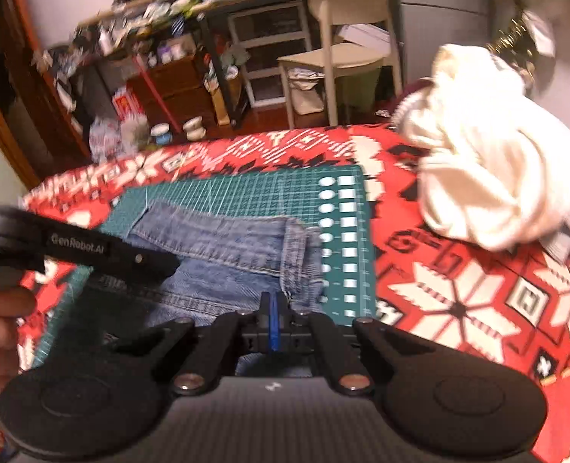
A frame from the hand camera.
greater camera distance (point column 349, row 308, point column 225, row 77): Point column 225, row 77.
camera depth of point column 217, row 152: 355 millimeters.
farther one between point column 152, row 52 and point column 162, row 171: Point column 152, row 52.
straight-line distance point column 192, row 231 to point column 333, row 386: 184 millimeters.
point column 152, row 52 → point column 162, row 171 length: 1538 millimeters.
farther from lens, point column 192, row 231 or point column 333, row 386: Point column 192, row 231.
